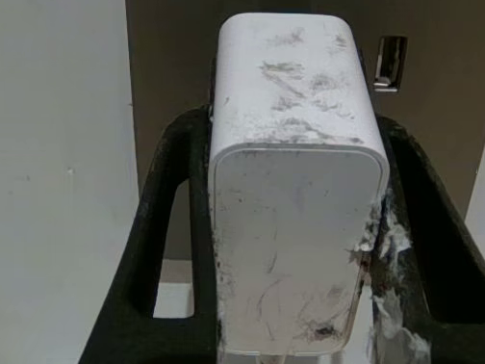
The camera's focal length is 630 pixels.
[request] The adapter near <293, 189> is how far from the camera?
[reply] 10 cm
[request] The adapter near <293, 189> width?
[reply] 3 cm
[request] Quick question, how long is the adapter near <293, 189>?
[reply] 7 cm
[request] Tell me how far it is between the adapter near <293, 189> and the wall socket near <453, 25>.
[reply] 7 cm
